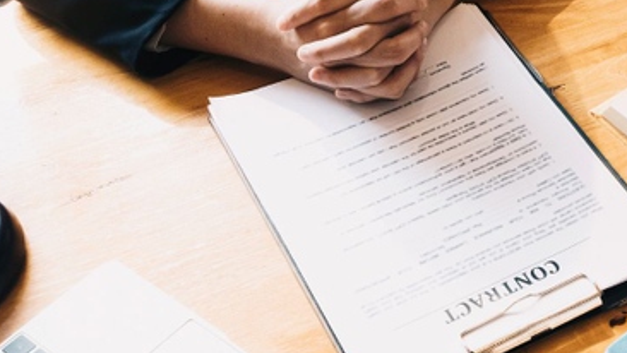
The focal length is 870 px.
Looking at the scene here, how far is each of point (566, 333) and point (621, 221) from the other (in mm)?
109

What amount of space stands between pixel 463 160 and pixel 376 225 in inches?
4.1

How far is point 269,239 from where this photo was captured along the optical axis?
0.77 metres

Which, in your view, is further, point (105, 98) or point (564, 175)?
point (105, 98)

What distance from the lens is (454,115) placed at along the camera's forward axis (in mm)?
816

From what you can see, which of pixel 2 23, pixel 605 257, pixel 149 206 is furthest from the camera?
pixel 2 23

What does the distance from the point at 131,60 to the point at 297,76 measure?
173mm

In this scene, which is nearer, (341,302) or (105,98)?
(341,302)

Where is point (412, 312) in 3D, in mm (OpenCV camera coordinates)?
(79, 108, 686)

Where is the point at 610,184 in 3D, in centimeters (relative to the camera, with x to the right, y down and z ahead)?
(26, 1, 73)

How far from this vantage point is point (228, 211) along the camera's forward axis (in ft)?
2.63

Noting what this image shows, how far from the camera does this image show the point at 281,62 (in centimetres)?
89

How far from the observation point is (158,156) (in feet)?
2.82

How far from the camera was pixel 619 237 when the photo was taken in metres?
0.69

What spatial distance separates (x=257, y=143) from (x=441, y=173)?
0.18m

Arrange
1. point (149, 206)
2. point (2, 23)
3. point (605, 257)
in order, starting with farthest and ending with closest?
point (2, 23), point (149, 206), point (605, 257)

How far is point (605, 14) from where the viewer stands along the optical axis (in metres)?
0.88

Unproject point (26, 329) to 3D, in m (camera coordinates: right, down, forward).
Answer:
(-0.23, 0.12, 0.73)

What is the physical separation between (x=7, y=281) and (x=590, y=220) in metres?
0.50

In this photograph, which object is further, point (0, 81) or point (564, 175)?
point (0, 81)

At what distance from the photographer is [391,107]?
2.77 ft

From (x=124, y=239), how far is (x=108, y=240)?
1 cm

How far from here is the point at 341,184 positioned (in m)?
0.79
